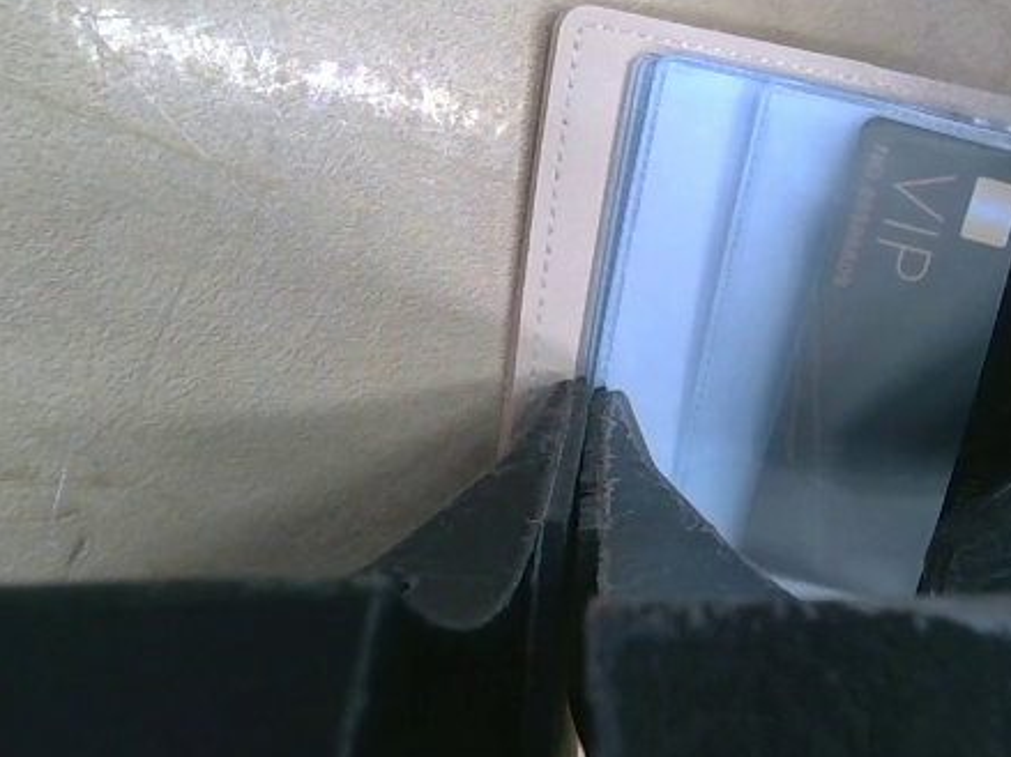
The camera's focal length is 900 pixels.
the black VIP credit card @ x=926, y=226 width (real):
32 mm
longest extent of the black VIP credit card @ x=926, y=226:
81 mm
